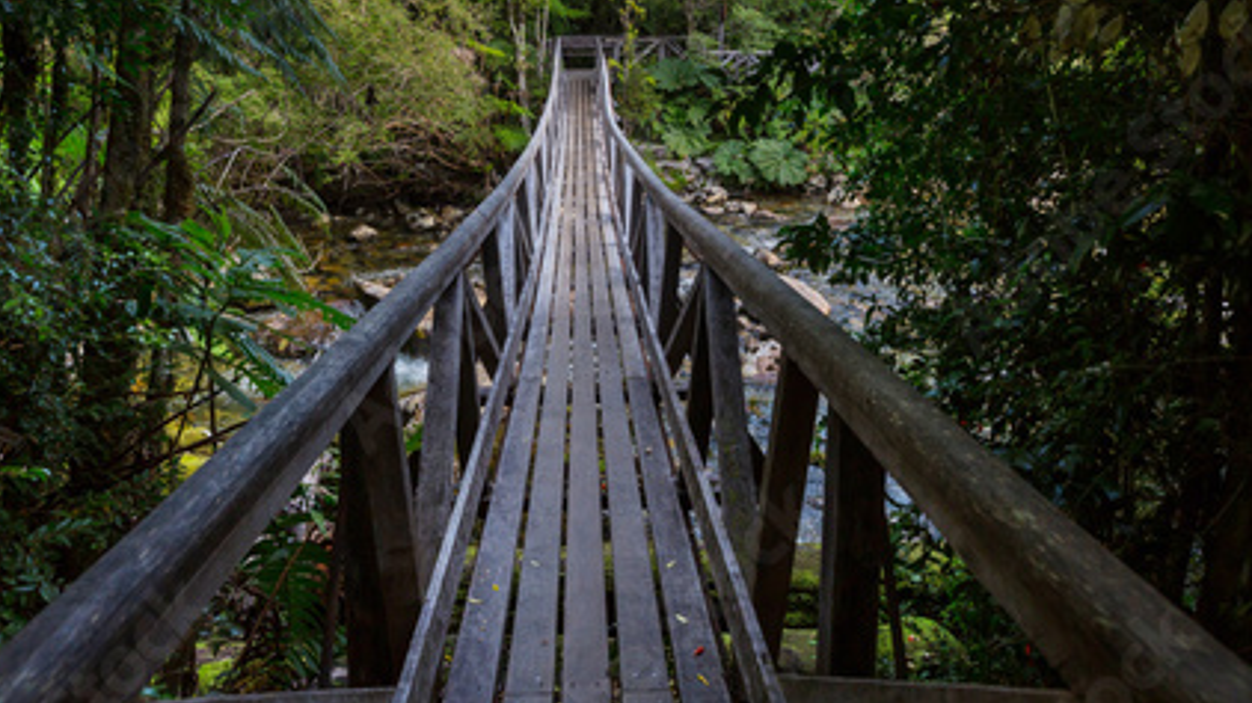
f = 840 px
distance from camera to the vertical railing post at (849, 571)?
203 centimetres

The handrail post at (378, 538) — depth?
238 centimetres

